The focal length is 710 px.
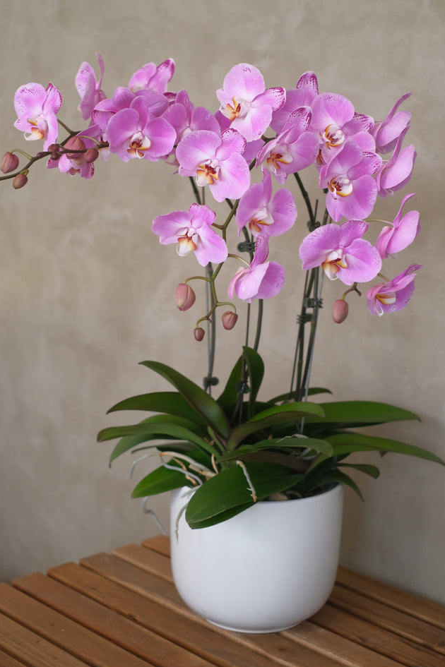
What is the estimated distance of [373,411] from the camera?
1123 millimetres

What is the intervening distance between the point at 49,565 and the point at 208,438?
1072mm

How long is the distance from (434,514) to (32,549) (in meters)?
1.22

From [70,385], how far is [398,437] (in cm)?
90

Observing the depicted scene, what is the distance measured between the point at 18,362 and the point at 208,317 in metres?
1.28

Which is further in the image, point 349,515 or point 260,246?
point 349,515

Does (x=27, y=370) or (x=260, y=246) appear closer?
(x=260, y=246)

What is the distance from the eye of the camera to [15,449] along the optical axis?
2.01 m

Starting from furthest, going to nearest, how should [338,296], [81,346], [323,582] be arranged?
1. [81,346]
2. [338,296]
3. [323,582]

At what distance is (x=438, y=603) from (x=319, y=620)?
0.25m

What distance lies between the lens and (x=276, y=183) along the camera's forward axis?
134 cm

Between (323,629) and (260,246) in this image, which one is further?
(323,629)

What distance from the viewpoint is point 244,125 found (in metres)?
0.82

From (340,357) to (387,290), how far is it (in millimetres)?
462

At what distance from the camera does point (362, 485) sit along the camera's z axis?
1333 mm

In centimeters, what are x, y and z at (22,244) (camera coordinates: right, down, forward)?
(-54, -24, 190)

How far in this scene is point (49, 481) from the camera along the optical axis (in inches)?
75.9

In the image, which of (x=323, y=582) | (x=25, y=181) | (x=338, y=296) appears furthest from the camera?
(x=338, y=296)

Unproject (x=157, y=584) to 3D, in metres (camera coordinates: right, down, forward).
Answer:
(-0.11, 0.44, 1.25)

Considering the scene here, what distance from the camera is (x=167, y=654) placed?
1.02 meters

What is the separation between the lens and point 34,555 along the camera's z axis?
2.00 meters

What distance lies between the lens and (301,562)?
103 centimetres

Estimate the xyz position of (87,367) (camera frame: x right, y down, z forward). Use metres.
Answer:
(-0.34, 0.09, 1.79)
